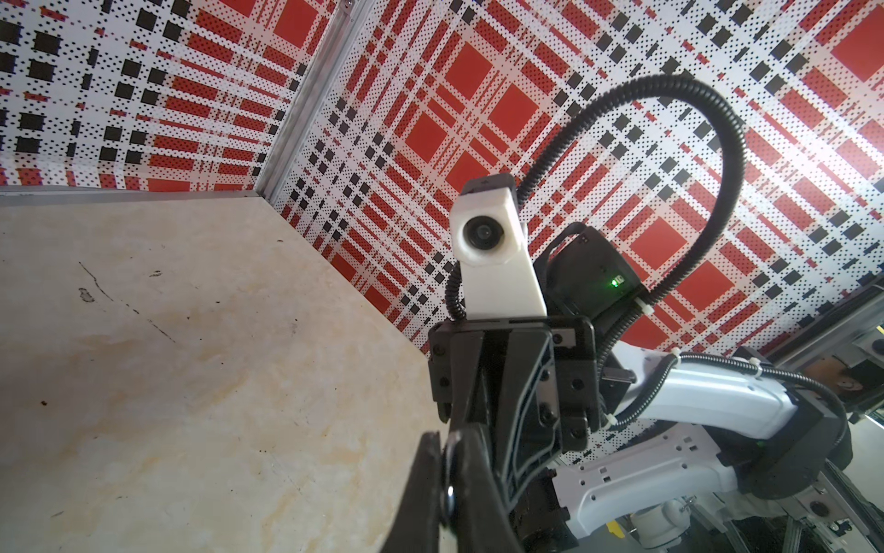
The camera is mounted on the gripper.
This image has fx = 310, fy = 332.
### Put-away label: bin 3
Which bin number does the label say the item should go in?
The label says it should go in bin 3.

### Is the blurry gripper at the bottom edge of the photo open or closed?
It looks closed

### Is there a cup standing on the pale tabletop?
No, there is no cup on the tabletop.

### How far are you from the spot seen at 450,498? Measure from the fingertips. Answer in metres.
0.02

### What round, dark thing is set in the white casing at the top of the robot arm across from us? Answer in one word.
Lens

